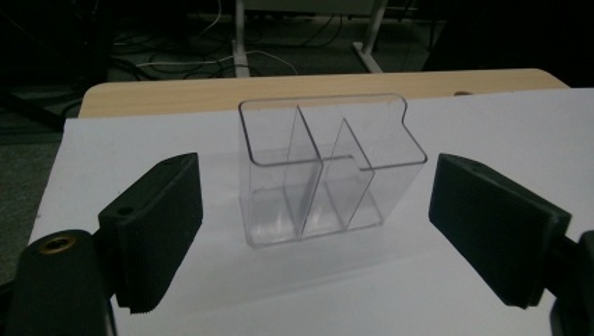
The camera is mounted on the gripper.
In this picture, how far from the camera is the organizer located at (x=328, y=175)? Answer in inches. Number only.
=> 7.6
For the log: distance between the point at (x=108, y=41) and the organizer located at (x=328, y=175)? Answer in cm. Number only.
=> 159.9
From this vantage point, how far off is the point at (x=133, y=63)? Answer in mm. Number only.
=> 1377
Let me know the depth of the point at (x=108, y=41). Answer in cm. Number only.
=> 138.6
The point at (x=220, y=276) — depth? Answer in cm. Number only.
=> 22.7
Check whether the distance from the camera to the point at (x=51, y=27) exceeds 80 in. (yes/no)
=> No.
